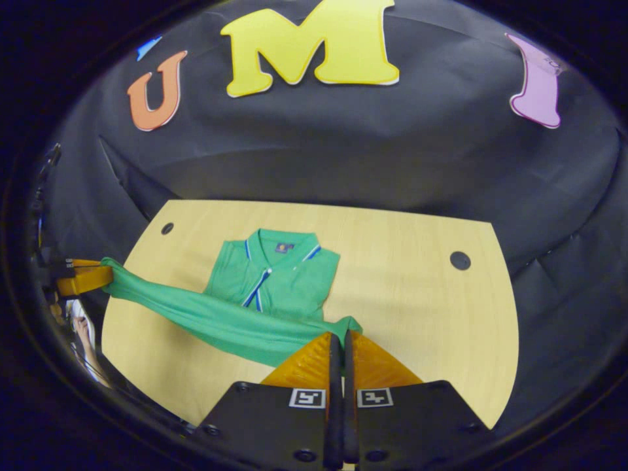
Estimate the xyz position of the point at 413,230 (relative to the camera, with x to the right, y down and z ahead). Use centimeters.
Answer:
(23.8, -1.5, 46.2)

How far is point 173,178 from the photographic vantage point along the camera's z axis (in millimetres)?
588

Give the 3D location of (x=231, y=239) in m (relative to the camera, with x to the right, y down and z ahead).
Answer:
(-0.216, 0.011, 0.516)

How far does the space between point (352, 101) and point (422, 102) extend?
12.6 centimetres

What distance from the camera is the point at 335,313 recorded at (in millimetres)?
353

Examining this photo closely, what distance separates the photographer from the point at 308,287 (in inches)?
15.38

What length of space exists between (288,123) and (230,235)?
1.123ft

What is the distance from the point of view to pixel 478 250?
1.275 feet

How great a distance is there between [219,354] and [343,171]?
50.7 centimetres

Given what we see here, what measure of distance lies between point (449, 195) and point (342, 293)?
35.8 centimetres

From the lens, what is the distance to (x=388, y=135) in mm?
341

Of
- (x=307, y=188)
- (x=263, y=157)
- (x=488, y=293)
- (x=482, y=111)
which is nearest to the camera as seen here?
(x=482, y=111)

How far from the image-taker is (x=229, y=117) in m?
0.385

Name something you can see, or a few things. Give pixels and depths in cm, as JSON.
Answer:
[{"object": "shirt", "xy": [276, 284], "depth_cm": 40.5}, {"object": "table", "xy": [416, 307], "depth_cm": 33.2}]

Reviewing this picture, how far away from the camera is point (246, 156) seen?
0.470 meters

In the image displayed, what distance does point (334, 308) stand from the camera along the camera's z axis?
1.181 feet

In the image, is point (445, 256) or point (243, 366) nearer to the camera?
point (243, 366)

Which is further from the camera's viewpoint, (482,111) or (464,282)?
(464,282)
